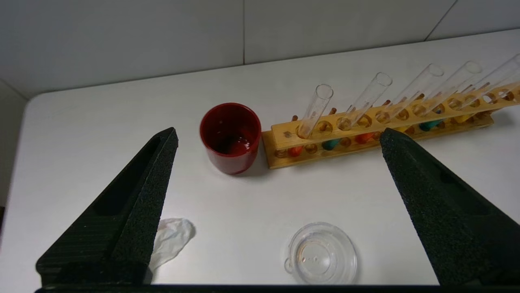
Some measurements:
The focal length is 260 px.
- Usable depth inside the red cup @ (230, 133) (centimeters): 8.7
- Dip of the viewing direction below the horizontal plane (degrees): 65
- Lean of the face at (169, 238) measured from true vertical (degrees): 57
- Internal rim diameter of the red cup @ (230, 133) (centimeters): 7.5
